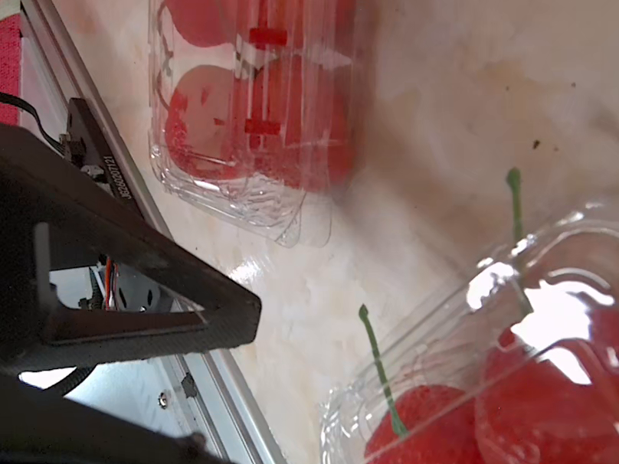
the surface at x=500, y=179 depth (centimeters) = 13
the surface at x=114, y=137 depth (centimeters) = 35
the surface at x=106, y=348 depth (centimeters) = 13
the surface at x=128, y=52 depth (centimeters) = 32
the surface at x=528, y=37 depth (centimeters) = 12
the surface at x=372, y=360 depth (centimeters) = 17
